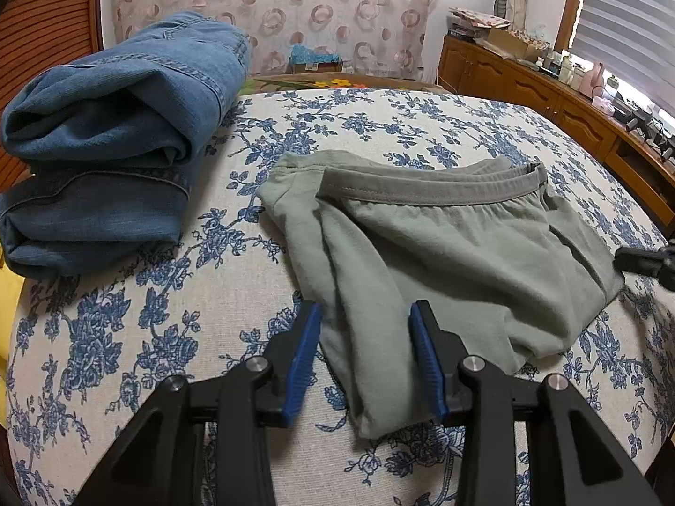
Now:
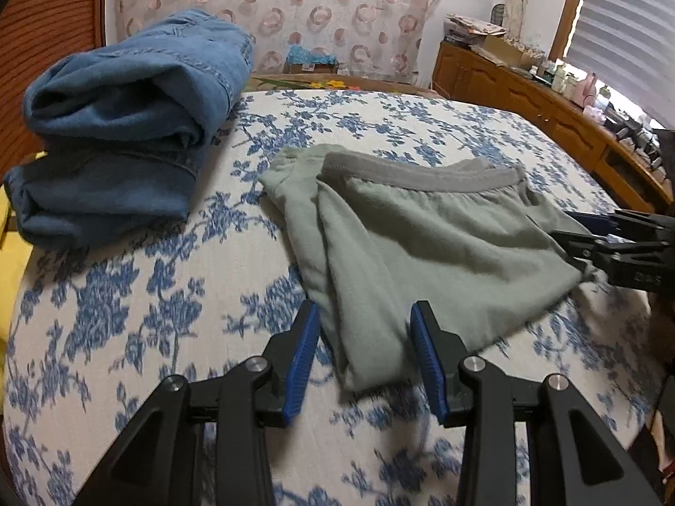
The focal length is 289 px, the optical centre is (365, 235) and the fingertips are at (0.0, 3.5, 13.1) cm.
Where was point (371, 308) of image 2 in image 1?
[384, 341]
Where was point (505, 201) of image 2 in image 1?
[527, 210]
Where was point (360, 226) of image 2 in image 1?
[369, 247]
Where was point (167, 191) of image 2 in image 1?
[154, 212]
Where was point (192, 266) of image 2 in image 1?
[186, 297]
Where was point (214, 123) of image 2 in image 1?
[202, 132]
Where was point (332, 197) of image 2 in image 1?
[336, 216]
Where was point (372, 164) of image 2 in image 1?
[374, 181]
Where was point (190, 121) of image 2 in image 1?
[174, 134]
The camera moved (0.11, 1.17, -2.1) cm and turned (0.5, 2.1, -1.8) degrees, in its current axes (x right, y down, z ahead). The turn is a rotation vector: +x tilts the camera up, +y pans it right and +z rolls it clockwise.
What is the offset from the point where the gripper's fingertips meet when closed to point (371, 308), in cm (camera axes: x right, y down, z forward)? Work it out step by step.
Match in image 1: (384, 341)
Lens distortion: too large to triangulate
Depth ≈ 12.4 cm
Right of the camera = (x - centre x) * depth / focal length = (371 - 365) * 12.4 / 289 = 0.3 cm
Down from the camera = (y - centre y) * depth / focal length = (308 - 235) * 12.4 / 289 = 3.1 cm
Offset = (right, down, depth) - fingertips = (0.3, 3.1, 12.4) - (0.0, 3.5, 13.1) = (0.3, -0.4, -0.7) cm
Between the fingers? yes
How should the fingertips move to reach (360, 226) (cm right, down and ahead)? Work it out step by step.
Match in image 1: (369, 247)
Lens distortion: small
With the camera's turn undone = (369, 247) rotated by (-0.5, -2.1, 1.8) degrees = (358, 249)
Parallax in y = 249 - 226 = 23 px
Pixels from centre = 249 - 235 = 14 px
Depth = (focal length * move down - pixels from centre * move ahead) / parallax = (289 * 1.17 - 14 * (-2.1)) / 23 = (338.13 - (-29.4)) / 23 = 367.53 / 23 = 16.0 cm
Right of the camera = (x - centre x) * depth / focal length = (360 - 365) * 16.0 / 289 = -0.3 cm
Down from the camera = (y - centre y) * depth / focal length = (226 - 235) * 16.0 / 289 = -0.5 cm
Offset = (right, down, depth) - fingertips = (-0.3, -0.5, 16.0) - (0.0, 3.5, 13.1) = (-0.3, -4.0, 2.9) cm
Between the fingers? no
